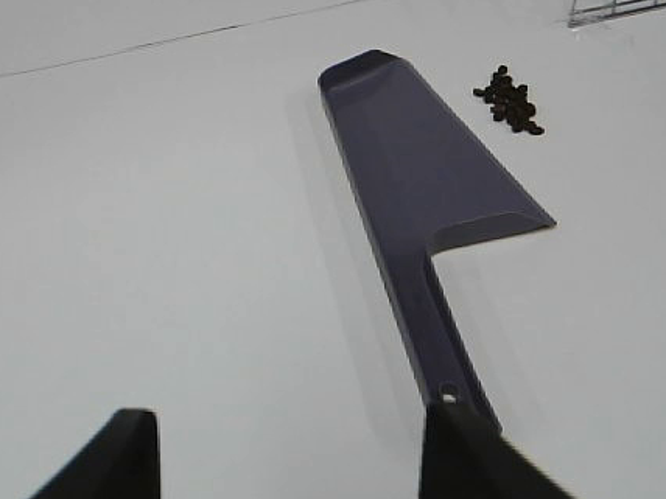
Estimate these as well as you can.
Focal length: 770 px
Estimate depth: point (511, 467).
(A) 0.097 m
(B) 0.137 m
(A)
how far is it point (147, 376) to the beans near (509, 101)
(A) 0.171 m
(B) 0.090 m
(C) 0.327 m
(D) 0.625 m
(C)
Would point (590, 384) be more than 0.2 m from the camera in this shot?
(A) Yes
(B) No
(A)
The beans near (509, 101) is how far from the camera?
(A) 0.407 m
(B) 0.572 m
(B)
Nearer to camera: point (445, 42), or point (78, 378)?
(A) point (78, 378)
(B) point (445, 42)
(A)
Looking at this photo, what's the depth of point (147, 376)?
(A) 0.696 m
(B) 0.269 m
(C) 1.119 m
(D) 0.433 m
(D)
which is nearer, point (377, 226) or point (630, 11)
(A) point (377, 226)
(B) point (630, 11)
(A)
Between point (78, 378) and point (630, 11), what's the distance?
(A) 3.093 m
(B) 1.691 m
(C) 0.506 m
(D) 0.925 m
(C)
